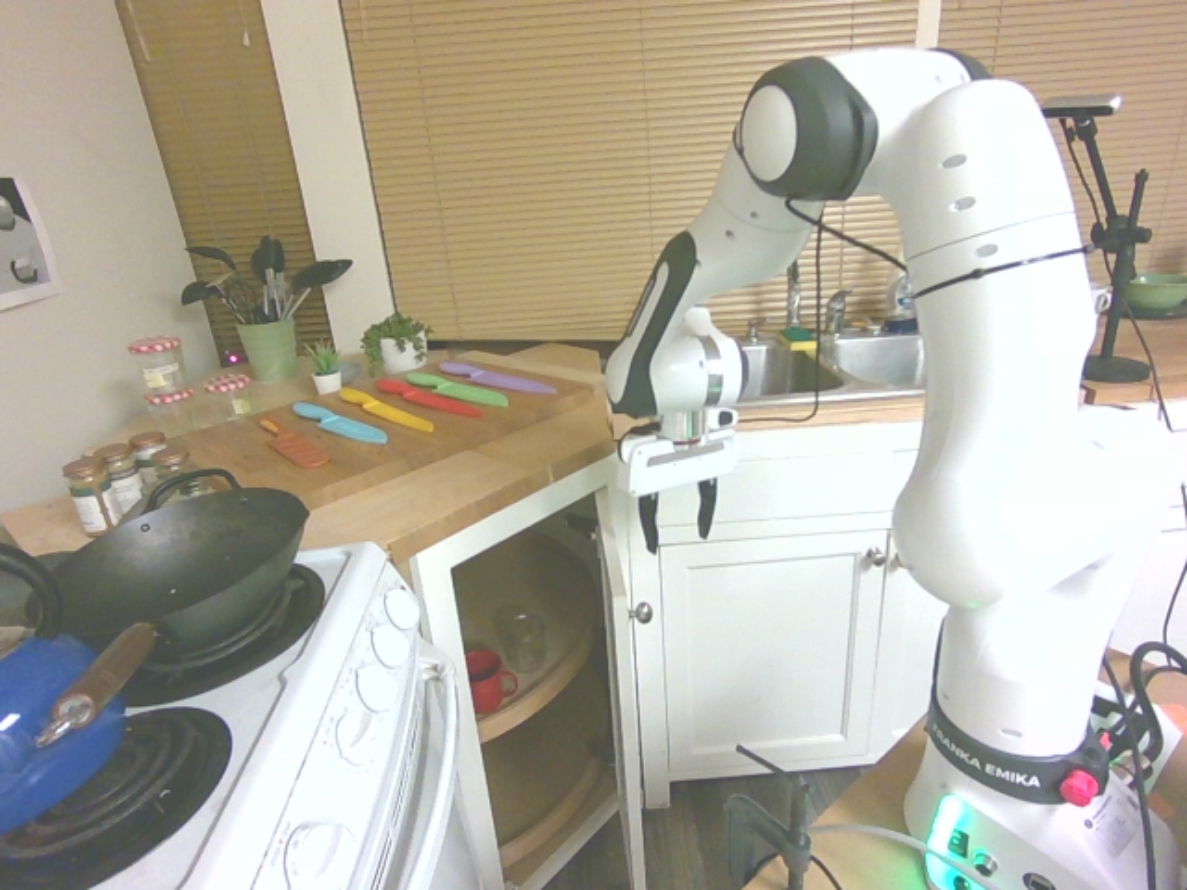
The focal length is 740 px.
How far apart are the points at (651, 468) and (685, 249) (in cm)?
35.2
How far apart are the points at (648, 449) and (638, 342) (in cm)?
21.0
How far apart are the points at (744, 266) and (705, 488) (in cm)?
42.5
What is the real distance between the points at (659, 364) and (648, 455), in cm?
18.5
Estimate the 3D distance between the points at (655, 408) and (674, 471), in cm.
17.0
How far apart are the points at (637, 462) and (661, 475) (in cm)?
4.8
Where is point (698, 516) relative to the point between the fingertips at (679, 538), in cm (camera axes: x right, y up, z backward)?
3.0, 3.2, -1.7
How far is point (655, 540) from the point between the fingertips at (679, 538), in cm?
5.2
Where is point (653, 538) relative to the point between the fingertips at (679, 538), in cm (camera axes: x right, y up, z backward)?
-4.1, 0.4, 3.2
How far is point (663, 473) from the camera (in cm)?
103.0
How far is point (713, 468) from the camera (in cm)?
107.6
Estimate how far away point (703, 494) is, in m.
1.09
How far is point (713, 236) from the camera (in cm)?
73.8
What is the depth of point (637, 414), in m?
0.90
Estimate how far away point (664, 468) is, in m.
1.03
